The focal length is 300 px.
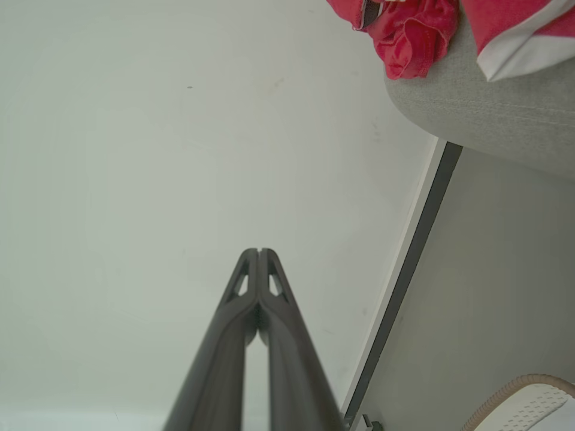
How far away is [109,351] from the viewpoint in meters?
0.764

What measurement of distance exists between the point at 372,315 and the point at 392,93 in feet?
2.138

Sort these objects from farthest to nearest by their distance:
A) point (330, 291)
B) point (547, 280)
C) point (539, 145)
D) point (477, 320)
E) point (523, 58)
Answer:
point (330, 291)
point (477, 320)
point (547, 280)
point (539, 145)
point (523, 58)

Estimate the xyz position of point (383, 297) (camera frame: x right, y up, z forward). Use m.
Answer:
(0.265, -0.231, 0.817)

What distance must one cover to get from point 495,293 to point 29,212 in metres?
0.996

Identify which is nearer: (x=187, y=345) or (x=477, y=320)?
(x=477, y=320)

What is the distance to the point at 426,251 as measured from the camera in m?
0.780

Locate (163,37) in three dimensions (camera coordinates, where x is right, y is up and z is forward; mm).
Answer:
(-225, 322, 524)

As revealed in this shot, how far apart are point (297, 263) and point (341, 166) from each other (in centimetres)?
26.2

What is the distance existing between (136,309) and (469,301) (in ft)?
2.635

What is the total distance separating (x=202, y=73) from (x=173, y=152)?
0.164 m

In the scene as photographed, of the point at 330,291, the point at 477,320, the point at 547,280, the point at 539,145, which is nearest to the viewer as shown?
the point at 539,145

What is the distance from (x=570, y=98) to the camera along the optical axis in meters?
0.167

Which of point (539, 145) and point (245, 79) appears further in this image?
point (245, 79)

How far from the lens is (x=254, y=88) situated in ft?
1.898

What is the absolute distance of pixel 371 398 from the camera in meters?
0.934

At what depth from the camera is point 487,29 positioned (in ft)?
0.531

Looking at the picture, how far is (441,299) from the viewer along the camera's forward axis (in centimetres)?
71.2

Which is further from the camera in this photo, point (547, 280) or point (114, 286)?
point (114, 286)

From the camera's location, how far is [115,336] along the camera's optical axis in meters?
0.749

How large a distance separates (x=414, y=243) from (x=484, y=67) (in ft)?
2.096

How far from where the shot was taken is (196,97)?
0.569 metres

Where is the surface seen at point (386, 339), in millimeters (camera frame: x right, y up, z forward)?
(299, -377, 877)
